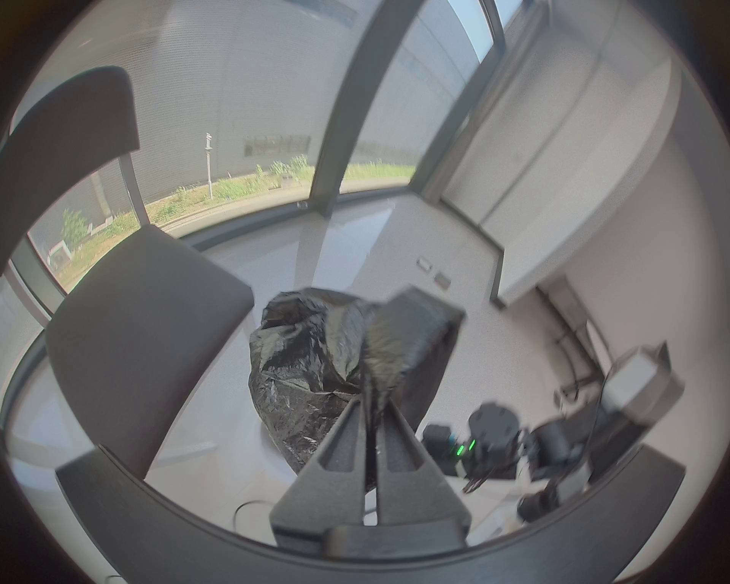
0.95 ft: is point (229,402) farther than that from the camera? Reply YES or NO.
YES
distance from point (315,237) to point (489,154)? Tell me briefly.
It comes to 7.3 ft.
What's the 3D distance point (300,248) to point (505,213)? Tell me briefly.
roughly 7.7 ft
